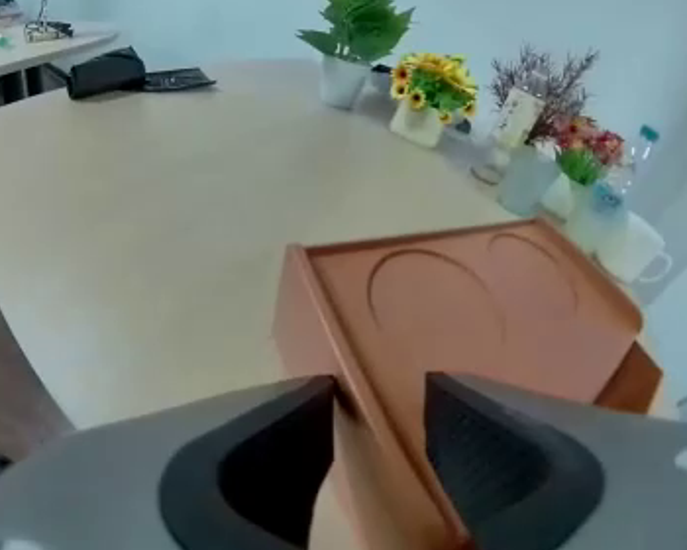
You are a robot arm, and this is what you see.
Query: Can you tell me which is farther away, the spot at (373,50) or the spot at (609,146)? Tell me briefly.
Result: The more distant is the spot at (373,50).
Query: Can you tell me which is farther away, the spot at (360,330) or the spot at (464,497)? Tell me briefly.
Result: The more distant is the spot at (360,330).
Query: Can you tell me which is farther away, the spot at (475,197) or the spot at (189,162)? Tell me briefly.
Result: The more distant is the spot at (475,197).
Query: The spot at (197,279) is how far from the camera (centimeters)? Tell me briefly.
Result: Estimated at 21.4 centimetres.
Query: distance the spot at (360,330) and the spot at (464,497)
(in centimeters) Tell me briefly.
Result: They're about 7.5 centimetres apart.
